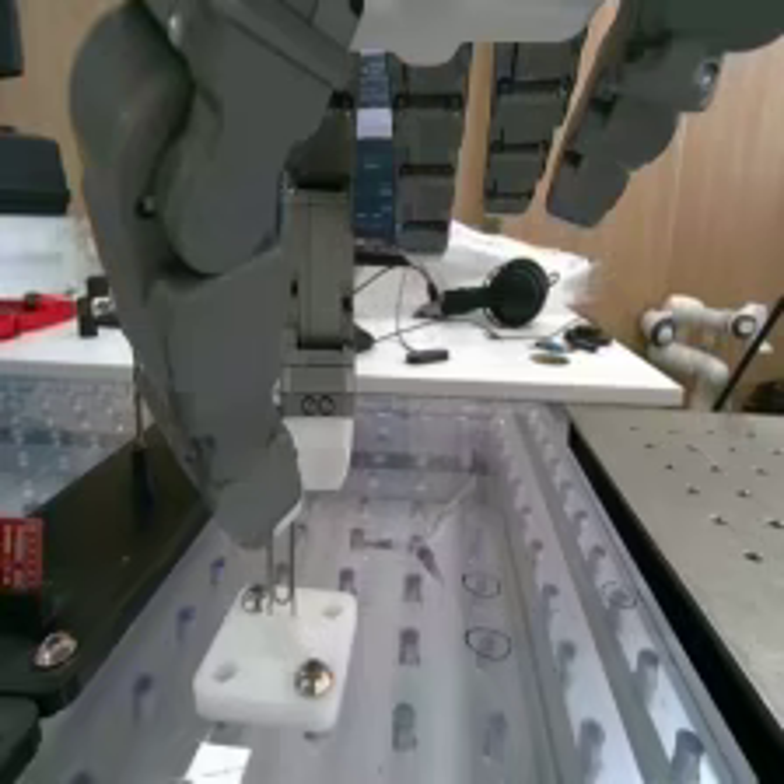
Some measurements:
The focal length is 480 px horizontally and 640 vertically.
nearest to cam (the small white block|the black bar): small white block
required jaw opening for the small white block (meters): 0.039
